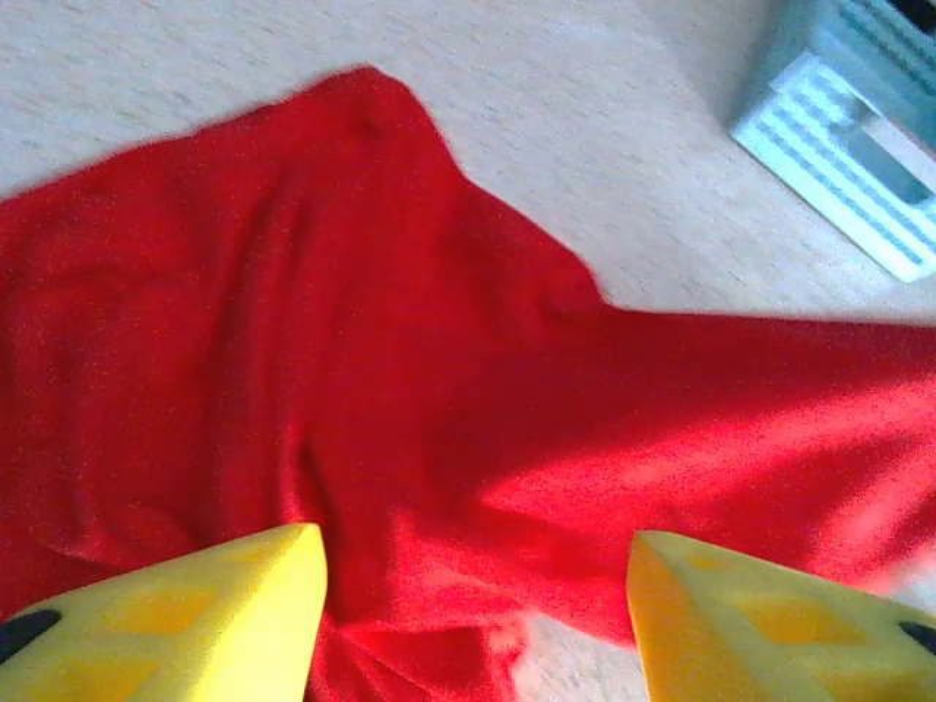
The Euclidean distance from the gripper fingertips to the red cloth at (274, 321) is sixteen centimetres.
